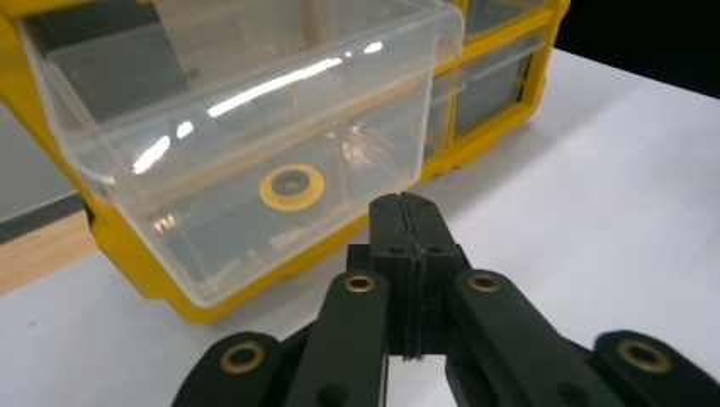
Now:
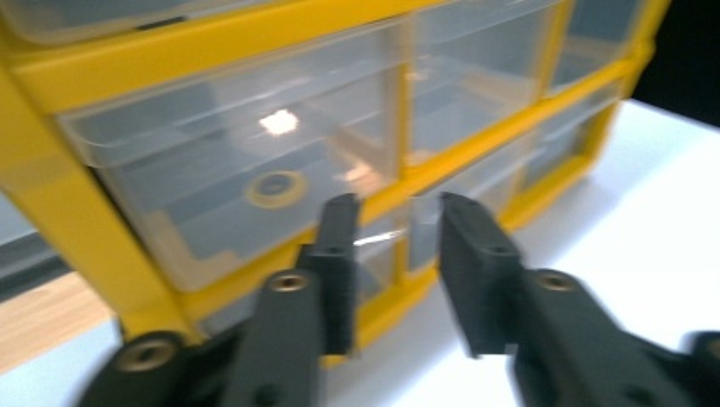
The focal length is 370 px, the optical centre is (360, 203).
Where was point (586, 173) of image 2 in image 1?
[525, 119]
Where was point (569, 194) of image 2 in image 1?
[510, 138]
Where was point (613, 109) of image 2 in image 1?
[546, 57]
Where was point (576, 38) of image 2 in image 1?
out of view
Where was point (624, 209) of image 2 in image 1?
[557, 149]
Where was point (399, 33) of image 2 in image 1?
out of view
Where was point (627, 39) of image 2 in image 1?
out of view
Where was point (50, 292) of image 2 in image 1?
[41, 237]
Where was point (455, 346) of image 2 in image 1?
hidden
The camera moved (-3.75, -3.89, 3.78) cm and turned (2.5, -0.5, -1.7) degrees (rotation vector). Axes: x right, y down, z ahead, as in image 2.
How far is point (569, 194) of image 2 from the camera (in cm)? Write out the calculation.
In image 1: (510, 138)
Lens distortion: small
Without the rotation = (510, 138) rotated by (-2.5, 0.5, 1.7) degrees = (514, 159)
Shift in x = 514 − 569 = -55 px
Pixels from centre = 514 − 360 = 154 px
Depth = (focal length × move right − pixels from centre × move ahead) ÷ shift = (370 × (-3.75) − 154 × 3.78) ÷ (-55) = (-1387.5 − 582.12) ÷ (-55) = -1969.62 ÷ (-55) = 35.8 cm
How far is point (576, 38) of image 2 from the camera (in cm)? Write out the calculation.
In image 1: out of view, so can't triangulate
Estimated depth ≈ 23.5 cm
